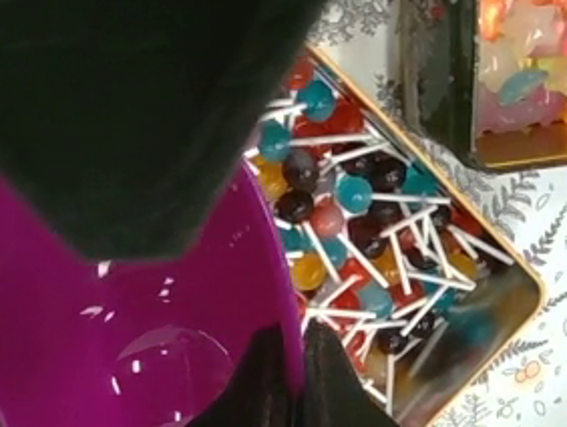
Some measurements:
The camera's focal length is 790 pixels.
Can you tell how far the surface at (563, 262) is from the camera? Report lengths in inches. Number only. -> 14.1
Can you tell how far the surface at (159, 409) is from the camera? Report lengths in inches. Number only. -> 6.5
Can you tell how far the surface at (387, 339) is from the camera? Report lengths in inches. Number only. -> 13.0
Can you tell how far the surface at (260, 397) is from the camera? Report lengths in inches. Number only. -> 4.1
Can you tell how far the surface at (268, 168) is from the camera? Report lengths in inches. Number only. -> 11.5
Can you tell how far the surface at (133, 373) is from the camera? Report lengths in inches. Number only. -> 6.5
